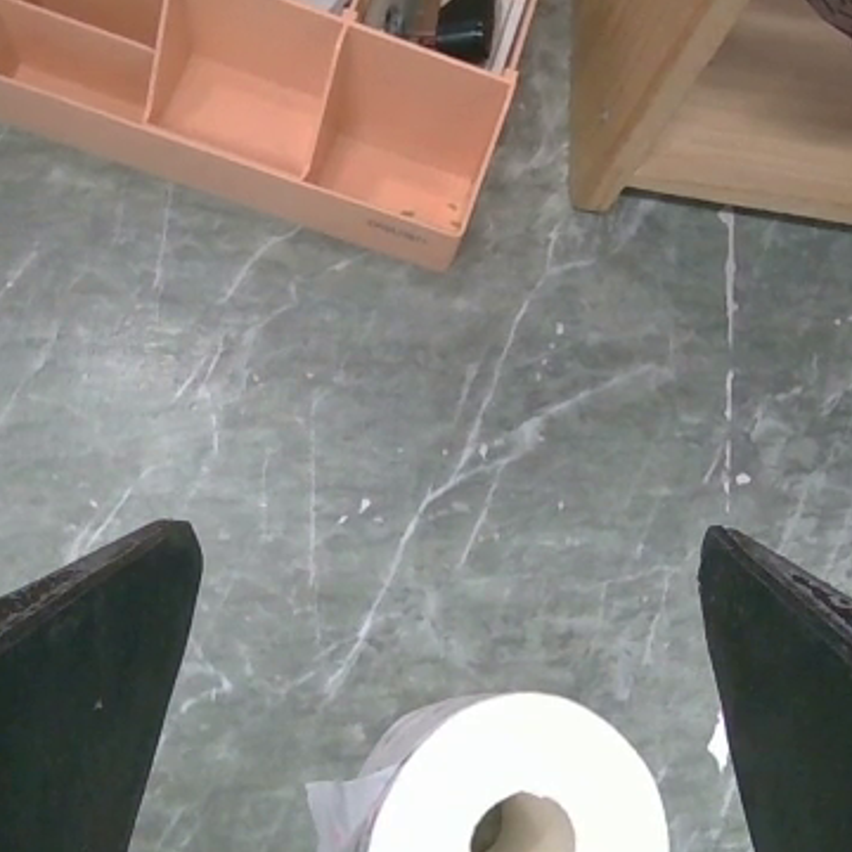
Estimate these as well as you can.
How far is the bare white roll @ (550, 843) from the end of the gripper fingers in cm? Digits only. 23.1
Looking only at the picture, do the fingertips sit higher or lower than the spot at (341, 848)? higher
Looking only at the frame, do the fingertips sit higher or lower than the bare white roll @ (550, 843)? higher
